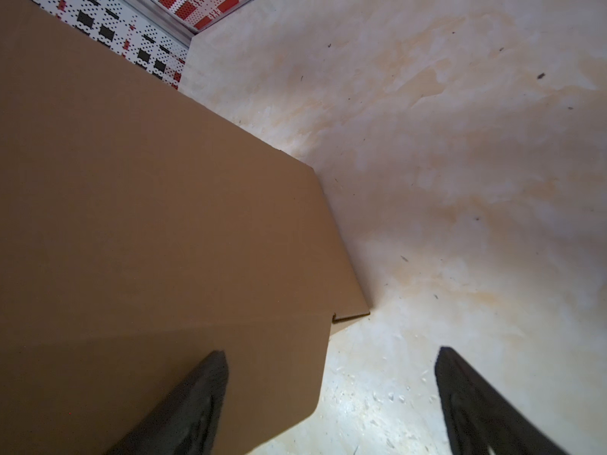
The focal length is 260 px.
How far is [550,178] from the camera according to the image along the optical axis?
14.2 cm

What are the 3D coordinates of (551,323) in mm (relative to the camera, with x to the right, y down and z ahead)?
(141, 51, 133)

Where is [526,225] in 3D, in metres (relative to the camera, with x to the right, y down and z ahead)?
(0.140, -0.001, 0.147)

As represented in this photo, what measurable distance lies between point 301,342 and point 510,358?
0.126 m

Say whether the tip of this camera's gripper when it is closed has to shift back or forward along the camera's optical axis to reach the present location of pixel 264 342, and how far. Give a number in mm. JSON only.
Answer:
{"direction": "forward", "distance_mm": 29}

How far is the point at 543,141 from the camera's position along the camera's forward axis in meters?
0.147

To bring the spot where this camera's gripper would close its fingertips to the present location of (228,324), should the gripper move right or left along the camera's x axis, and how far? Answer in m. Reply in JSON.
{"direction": "left", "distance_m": 0.039}

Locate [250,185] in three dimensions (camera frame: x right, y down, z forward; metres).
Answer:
(-0.034, -0.026, 0.171)

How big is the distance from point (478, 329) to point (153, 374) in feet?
0.576

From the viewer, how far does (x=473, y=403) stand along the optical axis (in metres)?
0.064

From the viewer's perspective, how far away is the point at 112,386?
0.081 metres

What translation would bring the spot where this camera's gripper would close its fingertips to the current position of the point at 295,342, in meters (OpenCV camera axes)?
(-0.012, 0.011, 0.047)

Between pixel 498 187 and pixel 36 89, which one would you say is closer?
pixel 36 89

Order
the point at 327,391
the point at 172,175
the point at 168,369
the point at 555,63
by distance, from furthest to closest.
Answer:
the point at 327,391 → the point at 555,63 → the point at 172,175 → the point at 168,369

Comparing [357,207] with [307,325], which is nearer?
[307,325]

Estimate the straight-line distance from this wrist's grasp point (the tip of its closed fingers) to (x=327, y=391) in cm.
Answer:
15.5

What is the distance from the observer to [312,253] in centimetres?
18.6

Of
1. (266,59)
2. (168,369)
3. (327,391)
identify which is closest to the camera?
(168,369)

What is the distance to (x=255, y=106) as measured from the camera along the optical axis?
38.3 centimetres

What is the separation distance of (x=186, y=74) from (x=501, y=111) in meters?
0.647

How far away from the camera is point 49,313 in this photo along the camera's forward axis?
0.243 ft

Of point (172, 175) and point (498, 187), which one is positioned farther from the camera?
point (498, 187)

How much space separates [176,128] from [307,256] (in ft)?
0.345

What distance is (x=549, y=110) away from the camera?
0.483ft

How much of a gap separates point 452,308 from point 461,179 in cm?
8.7

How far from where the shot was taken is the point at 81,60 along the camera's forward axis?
0.405 ft

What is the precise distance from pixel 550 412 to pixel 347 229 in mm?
170
